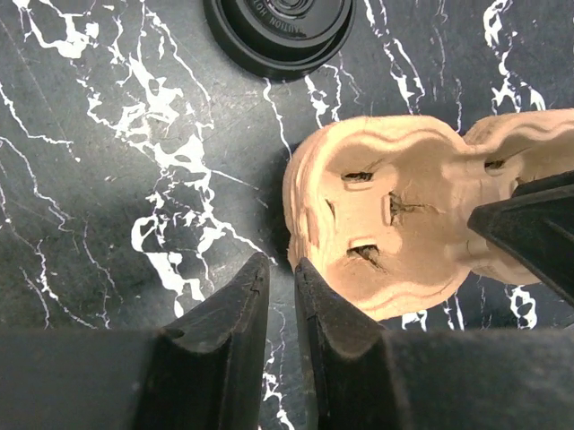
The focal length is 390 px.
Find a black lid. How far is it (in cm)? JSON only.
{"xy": [278, 36], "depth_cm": 20.9}
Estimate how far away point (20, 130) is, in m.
0.20
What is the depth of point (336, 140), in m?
0.18
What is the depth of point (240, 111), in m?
0.24
